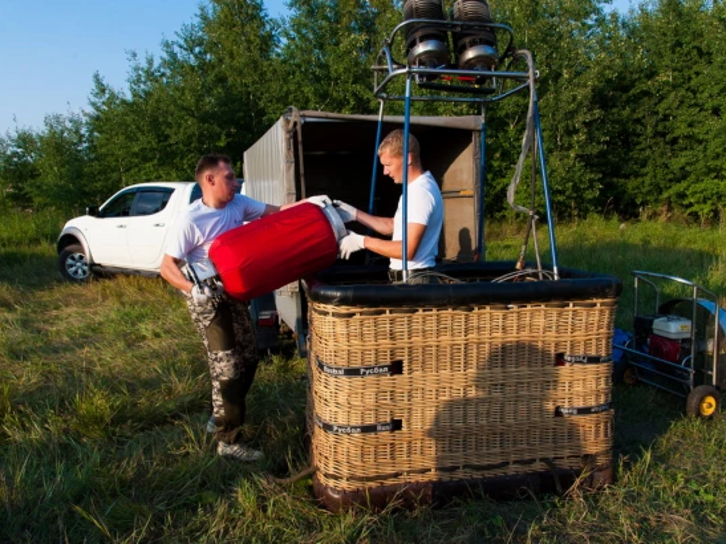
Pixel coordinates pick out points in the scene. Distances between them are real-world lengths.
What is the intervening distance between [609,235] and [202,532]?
12.7m

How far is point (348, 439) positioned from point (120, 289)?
6.63 metres

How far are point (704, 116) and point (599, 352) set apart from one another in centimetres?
1713

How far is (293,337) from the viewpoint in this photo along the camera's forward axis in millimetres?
5751

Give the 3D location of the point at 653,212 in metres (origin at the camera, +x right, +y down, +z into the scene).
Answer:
(8.97, -1.82, 18.10)

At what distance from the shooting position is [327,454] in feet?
9.63

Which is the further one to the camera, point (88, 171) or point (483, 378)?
point (88, 171)

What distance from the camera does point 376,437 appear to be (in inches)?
113

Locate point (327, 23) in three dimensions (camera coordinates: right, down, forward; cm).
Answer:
(-126, -874, 2063)

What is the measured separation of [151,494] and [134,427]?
896mm

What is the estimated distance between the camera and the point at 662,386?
456cm

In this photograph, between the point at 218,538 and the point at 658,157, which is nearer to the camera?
the point at 218,538

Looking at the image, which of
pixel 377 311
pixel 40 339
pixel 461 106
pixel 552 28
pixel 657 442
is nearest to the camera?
pixel 377 311

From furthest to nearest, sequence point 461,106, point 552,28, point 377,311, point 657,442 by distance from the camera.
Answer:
point 552,28 → point 461,106 → point 657,442 → point 377,311

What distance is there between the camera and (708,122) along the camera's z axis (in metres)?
16.6

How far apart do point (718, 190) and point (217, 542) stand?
1796cm

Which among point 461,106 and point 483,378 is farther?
point 461,106

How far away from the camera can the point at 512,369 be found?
2921 millimetres

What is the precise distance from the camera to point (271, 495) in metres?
3.05

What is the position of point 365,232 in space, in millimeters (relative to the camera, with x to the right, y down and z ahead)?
(32, -482, 7230)

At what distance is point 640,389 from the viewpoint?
4.77 metres

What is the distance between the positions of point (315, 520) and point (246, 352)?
1113 millimetres

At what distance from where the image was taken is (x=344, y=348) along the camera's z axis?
276 centimetres
